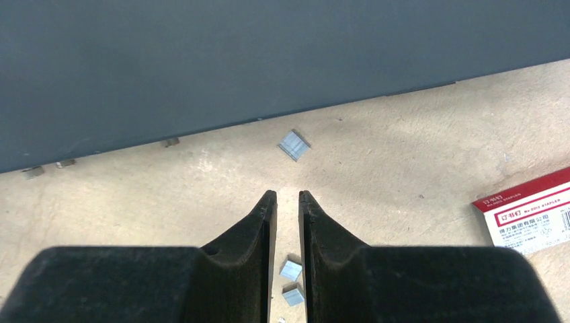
gripper to the box at [525, 211]: go left or go right? -> To line up with the box at [525, 211], the gripper must shift right.
In this image, how far are the gripper's fingertips from the tiny scrap at [294, 145]? -> The separation between the fingertips and the tiny scrap at [294, 145] measures 0.039 metres.
How much more must the gripper move forward for its fingers to be level with the dark board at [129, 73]? -> The approach-axis offset between the TCP and the dark board is 0.030 metres.
For alignment with the dark board, is a rightward move of the end effector required? -> no
